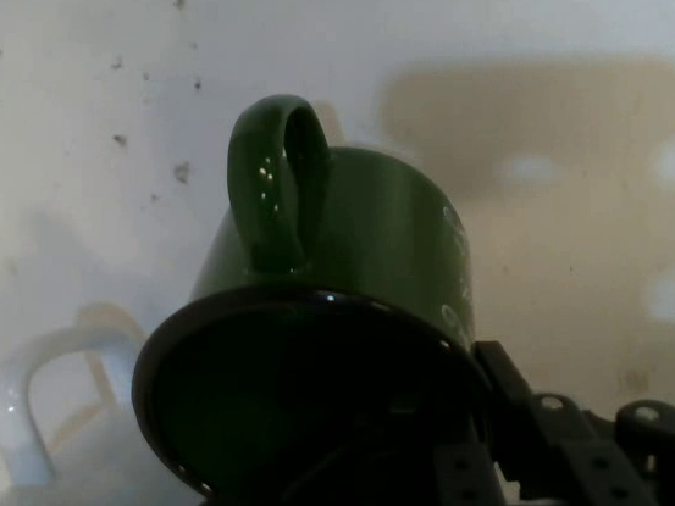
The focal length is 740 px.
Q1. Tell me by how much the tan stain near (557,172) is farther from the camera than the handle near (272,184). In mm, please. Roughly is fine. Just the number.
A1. 98

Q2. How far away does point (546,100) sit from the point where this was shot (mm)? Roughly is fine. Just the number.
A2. 230

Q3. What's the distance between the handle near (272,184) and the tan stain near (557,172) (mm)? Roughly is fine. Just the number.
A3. 128

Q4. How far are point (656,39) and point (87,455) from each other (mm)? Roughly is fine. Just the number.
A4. 230

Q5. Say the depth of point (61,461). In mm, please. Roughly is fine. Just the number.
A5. 257

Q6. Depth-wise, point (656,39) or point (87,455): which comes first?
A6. point (656,39)

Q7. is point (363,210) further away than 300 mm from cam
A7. No

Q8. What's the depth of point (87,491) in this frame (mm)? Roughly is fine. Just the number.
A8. 241

